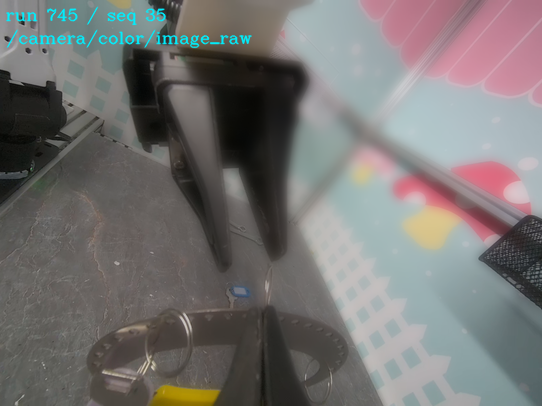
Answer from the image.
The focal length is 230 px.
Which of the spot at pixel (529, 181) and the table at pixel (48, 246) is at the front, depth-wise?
The table at pixel (48, 246)
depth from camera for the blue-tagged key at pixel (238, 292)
0.458 m
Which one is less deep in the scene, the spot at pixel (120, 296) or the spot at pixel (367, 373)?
The spot at pixel (120, 296)
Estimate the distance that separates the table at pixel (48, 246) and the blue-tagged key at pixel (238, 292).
0.307 m
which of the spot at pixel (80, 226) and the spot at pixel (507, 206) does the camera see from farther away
The spot at pixel (507, 206)
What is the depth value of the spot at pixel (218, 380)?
0.325 m
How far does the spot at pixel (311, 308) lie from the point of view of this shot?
0.580 m
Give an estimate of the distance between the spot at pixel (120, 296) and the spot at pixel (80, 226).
0.132 m
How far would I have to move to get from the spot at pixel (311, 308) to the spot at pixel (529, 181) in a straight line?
0.517 m
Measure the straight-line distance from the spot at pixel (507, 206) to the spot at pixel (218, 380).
0.586 m
